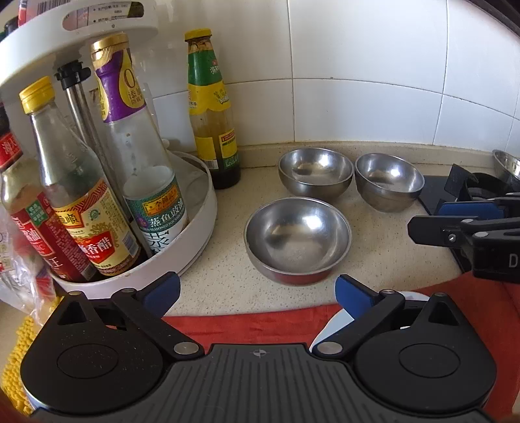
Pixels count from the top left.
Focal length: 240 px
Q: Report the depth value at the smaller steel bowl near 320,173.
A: 37.9 cm.
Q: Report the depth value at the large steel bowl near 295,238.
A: 28.2 cm.
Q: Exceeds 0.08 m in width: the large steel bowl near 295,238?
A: Yes.
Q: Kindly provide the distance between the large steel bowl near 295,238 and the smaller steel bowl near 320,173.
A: 14.8 cm.
